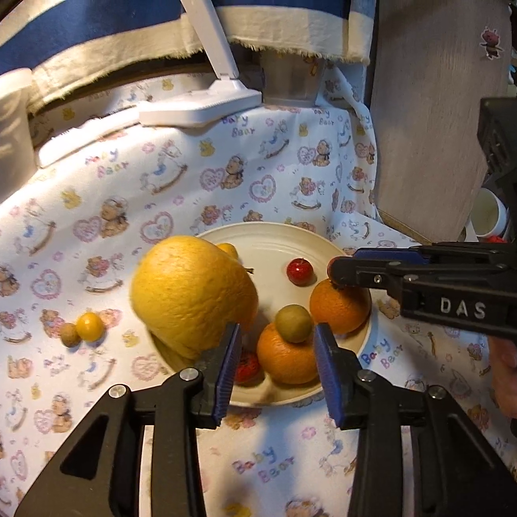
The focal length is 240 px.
Along the image's vertical axis, the green-brown round fruit at <294, 323> is displaced from the bear-print cloth at <196, 186> in this direction: down.
Carrying the bear-print cloth at <196, 186> to the small red apple-like fruit at <299, 271> means a horizontal move to the right in the frame.
direction to move the wooden board at <430, 119> to reach the small red apple-like fruit at <299, 271>, left or right: left
Pushing the green-brown round fruit at <294, 323> to the small red apple-like fruit at <299, 271> moves it, in depth from the camera, farther
To sit at the horizontal centre of the frame, the small yellow fruit at <90, 325> should move right.
Moving the big yellow citrus over to the cream plate at <276, 242> requires a horizontal shift in the frame to the right.
